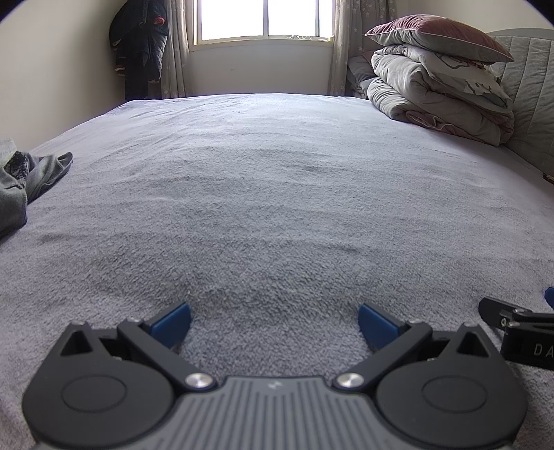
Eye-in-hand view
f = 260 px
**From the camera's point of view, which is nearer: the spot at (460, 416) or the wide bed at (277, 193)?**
the spot at (460, 416)

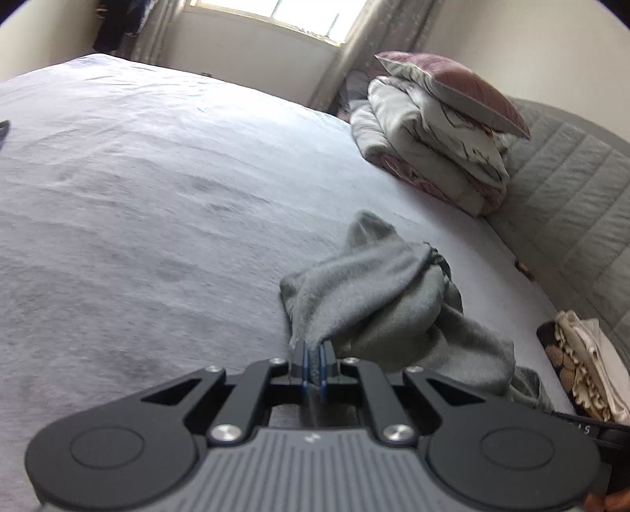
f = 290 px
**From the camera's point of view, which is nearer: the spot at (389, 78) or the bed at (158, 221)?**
the bed at (158, 221)

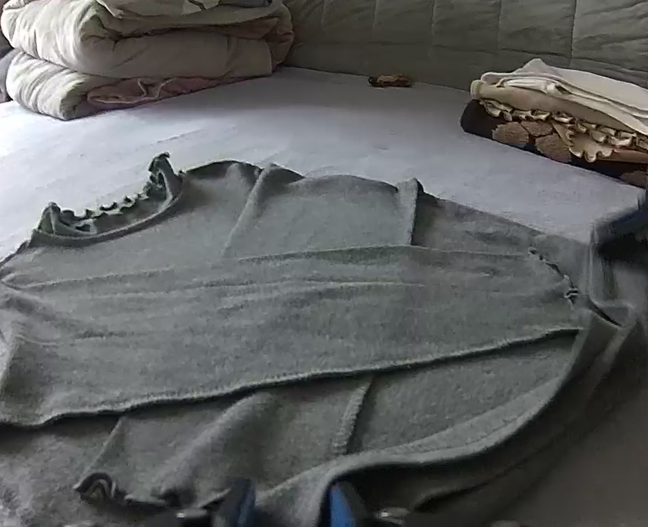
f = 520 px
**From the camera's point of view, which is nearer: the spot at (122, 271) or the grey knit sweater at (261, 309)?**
the grey knit sweater at (261, 309)

